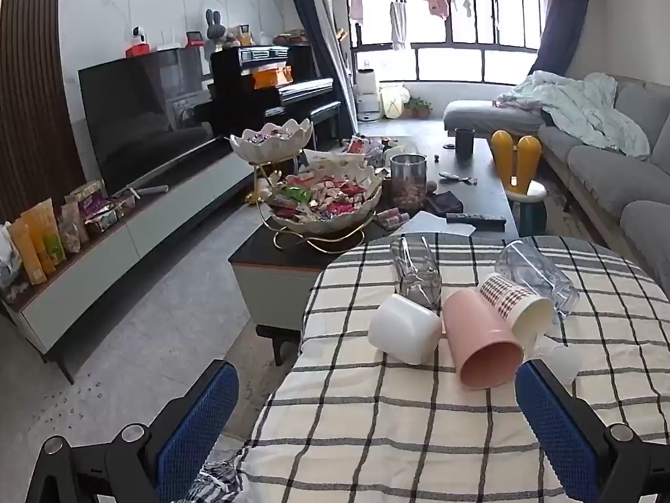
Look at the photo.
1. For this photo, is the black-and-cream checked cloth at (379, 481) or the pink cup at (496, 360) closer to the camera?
the black-and-cream checked cloth
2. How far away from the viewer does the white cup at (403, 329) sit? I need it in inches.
13.8 in
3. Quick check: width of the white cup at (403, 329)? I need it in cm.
7.7 cm
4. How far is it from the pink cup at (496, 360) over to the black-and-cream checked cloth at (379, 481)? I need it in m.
0.179 m
